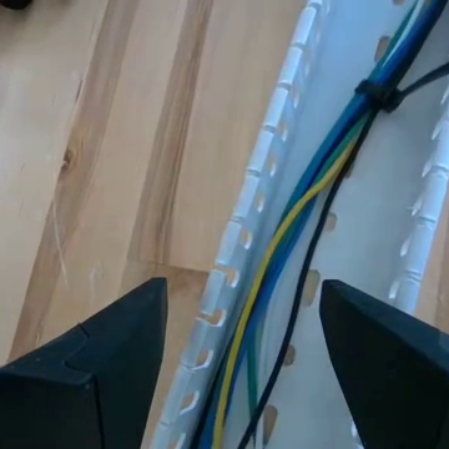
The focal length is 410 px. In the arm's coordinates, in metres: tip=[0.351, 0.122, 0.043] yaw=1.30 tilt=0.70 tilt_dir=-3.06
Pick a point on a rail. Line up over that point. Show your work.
Rail: at (354, 187)
Where the gripper would land: (270, 312)
Gap right in the picture ≈ 0.035 m
Gap up in the picture ≈ 0.047 m
Picture right, in the arm's axes = (cos(yaw), sin(yaw)) = (cos(1.30), sin(1.30)) = (0.267, 0.964)
Picture up, in the arm's axes = (-sin(yaw), cos(yaw)) = (-0.964, 0.267)
Move = gap right · picture right + gap up · picture up = 0.035 · (0.267, 0.964) + 0.047 · (-0.964, 0.267) = (-0.036, 0.046) m
Goal = tip + move = (0.351, 0.122) + (-0.036, 0.046) = (0.315, 0.168) m
Distance to move = √((-0.036)² + 0.046²) = 0.058 m
Lined up to begin with (within 0.02 m)? 0.058 ≥ 0.02, so no
